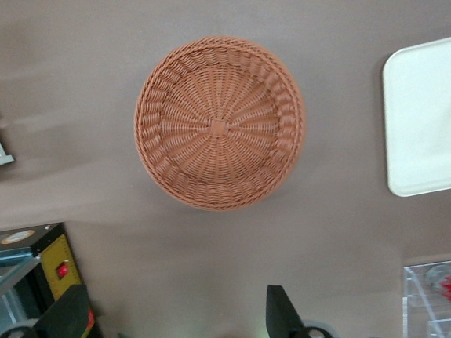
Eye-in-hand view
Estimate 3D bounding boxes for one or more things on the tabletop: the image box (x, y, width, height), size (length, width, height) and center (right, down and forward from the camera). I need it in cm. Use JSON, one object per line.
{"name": "round wicker basket", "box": [135, 37, 170, 174], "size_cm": [28.3, 28.2, 6.0], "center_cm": [-1.5, -7.1, 55.5]}

